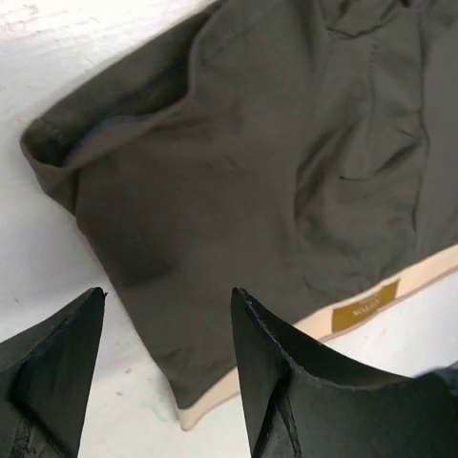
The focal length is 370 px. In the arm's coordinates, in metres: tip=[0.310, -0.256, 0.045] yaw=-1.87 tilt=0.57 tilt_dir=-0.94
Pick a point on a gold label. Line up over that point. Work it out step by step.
Gold label: pixel (364, 307)
Going straight down, the gripper lands at: (145, 257)
Error right in the image ≈ 0.158 m
Error up in the image ≈ -0.069 m
Image right, in the arm's axes = (cos(yaw), sin(yaw)) = (cos(-1.87), sin(-1.87)) = (-0.295, -0.956)
Image up, in the arm's axes = (-sin(yaw), cos(yaw)) = (0.956, -0.295)
Move = error right × image right + error up × image up = 0.158 × (-0.295, -0.956) + (-0.069) × (0.956, -0.295) = (-0.113, -0.131) m
Target = tip + move = (0.310, -0.256) + (-0.113, -0.131) = (0.197, -0.387) m
Length of the move = √((-0.113)² + (-0.131)²) = 0.173 m
Lined up before the move (within 0.02 m)? 0.173 ≥ 0.02, so no
